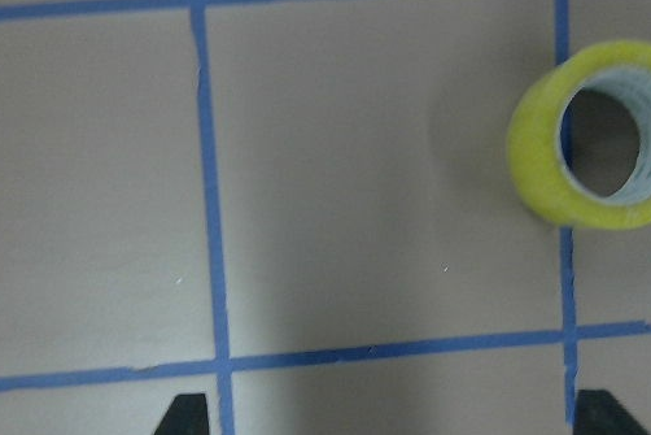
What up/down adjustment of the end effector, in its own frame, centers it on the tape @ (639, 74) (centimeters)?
10.5 up
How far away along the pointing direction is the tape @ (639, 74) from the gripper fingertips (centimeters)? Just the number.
23.9
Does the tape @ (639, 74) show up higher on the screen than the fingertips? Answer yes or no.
yes
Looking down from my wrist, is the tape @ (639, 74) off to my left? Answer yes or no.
no
